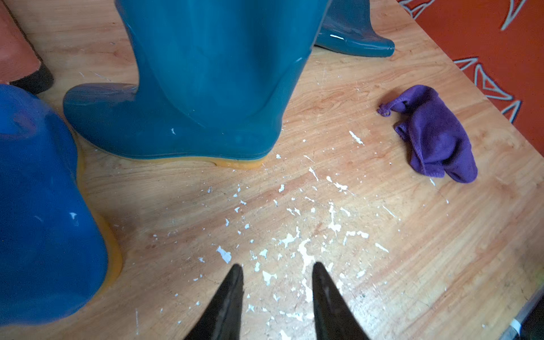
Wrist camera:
<question>Depth reading at the surface at (288, 150)? Write numbers in words.</question>
<answer>Twenty-eight centimetres</answer>
<question>Depth reading at the surface at (349, 112)? Write numbers in words.</question>
<answer>Thirty-three centimetres</answer>
<question>Depth reading at the surface at (482, 189)? Write numbers in words.</question>
<answer>Thirty-two centimetres</answer>
<question>Depth reading at the surface at (499, 70)? Write numbers in words.</question>
<answer>Forty-five centimetres</answer>
<question>Depth reading at the surface at (165, 114)? Write numbers in words.</question>
<answer>Eighteen centimetres</answer>
<question>Depth reading at the surface at (101, 270)? Write numbers in words.</question>
<answer>Sixteen centimetres</answer>
<question>Depth reading at the surface at (444, 107)? Write numbers in words.</question>
<answer>Thirty centimetres</answer>
